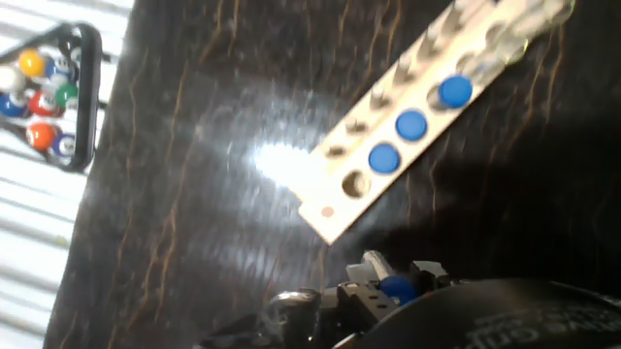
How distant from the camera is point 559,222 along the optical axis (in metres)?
0.392

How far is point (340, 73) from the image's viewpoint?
0.405m

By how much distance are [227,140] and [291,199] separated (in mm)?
82

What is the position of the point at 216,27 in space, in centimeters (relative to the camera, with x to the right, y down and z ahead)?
(-9.4, -14.0, 41.3)

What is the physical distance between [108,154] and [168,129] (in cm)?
6.4

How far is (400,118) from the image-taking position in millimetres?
293

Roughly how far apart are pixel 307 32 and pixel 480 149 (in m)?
0.191

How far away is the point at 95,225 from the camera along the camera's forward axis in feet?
1.392

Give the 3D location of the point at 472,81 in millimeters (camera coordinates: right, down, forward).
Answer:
(103, -63, 292)

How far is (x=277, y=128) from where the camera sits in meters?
0.410

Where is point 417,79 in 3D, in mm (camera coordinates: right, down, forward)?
(88, -86, 386)

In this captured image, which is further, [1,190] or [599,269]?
[1,190]

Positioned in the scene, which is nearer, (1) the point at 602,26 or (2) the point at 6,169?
(1) the point at 602,26

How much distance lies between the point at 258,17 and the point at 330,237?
8.71 inches

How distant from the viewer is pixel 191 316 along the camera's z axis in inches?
16.34

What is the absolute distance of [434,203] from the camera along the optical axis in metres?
0.400

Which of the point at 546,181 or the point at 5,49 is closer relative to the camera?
the point at 546,181

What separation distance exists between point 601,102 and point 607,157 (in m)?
0.049

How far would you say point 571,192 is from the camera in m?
0.391

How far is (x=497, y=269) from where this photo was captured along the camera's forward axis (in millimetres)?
396

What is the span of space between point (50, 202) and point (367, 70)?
1.083ft
